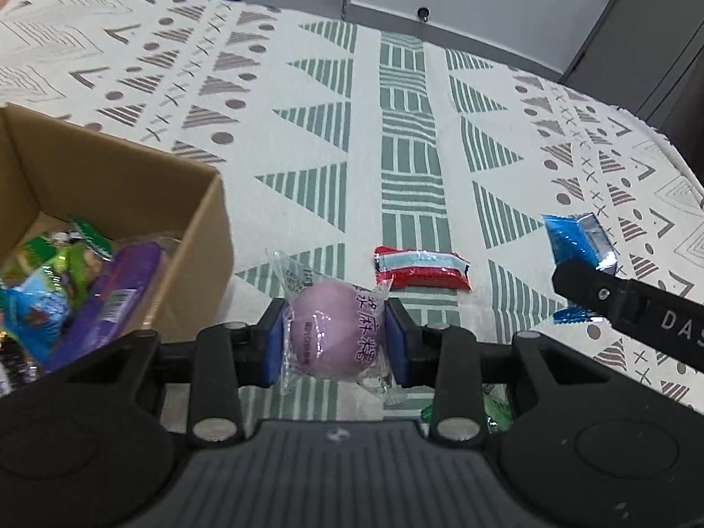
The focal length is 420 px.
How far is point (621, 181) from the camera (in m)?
0.41
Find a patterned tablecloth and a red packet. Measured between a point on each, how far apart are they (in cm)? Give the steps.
Patterned tablecloth: pixel (396, 87), depth ≈ 42.9 cm
Red packet: pixel (422, 268), depth ≈ 28.3 cm
Offset across the image ≈ 17.1 cm
Depth offset = 42.9 - 28.3 = 14.6 cm
Straight-line distance = sqrt(offset across the image^2 + depth offset^2) = sqrt(17.1^2 + 14.6^2) = 22.5 cm
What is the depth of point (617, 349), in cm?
28.2
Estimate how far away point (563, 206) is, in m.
0.37
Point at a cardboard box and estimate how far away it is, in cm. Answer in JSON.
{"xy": [61, 193], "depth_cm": 21.9}
